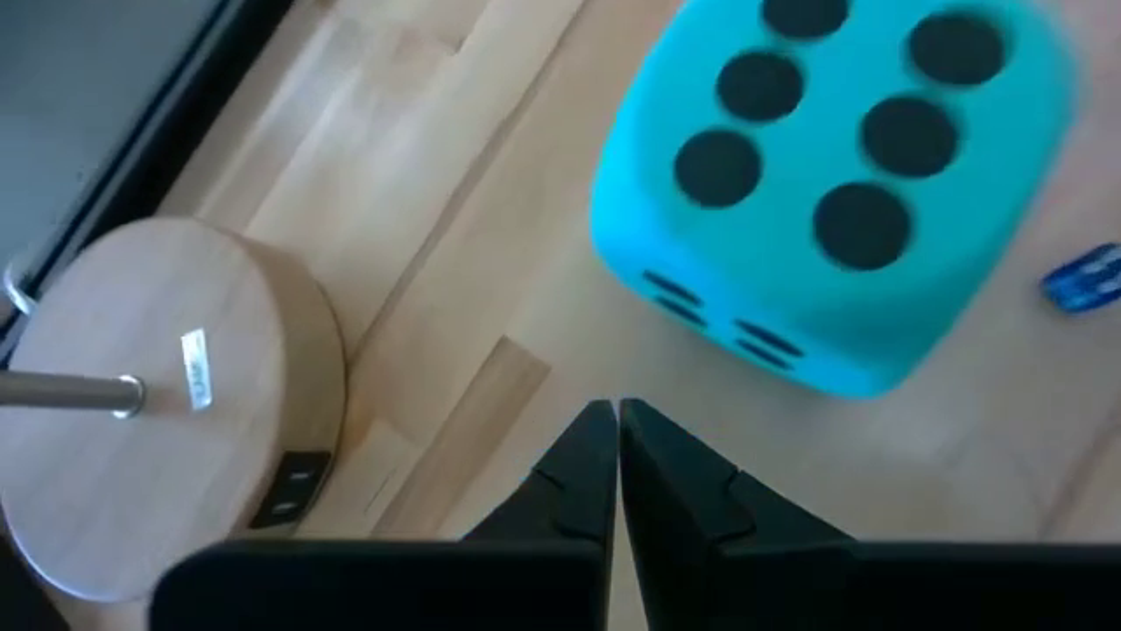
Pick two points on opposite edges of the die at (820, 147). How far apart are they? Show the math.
Real size ≈ 7.6 cm
Endpoints: (647, 58), (1007, 243)
Size in pixels = √((1007 − 647)² + (243 − 58)²) = 405 px
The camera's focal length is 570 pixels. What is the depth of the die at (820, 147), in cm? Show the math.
Distance from the camera = focal length × real size / size in pixels = 570 × 7.6 / 405 = 10.7 cm
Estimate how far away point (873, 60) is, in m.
0.106
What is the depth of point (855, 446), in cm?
16.7
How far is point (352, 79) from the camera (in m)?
0.246
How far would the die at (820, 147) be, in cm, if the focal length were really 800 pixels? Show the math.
Distance from the camera = focal length × real size / size in pixels = 800 × 7.6 / 405 = 15.0 cm
